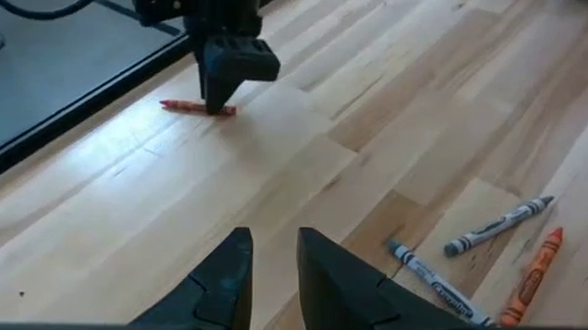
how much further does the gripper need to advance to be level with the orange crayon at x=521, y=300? approx. 4.2 inches
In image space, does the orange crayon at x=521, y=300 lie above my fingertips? no
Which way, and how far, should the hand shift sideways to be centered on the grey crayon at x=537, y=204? right 8.0 inches
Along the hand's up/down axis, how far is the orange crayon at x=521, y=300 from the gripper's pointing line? down 3.8 inches
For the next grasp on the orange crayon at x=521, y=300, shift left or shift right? right
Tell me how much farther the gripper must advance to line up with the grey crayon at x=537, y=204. approx. 6.5 inches
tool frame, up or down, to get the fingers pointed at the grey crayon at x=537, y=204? down
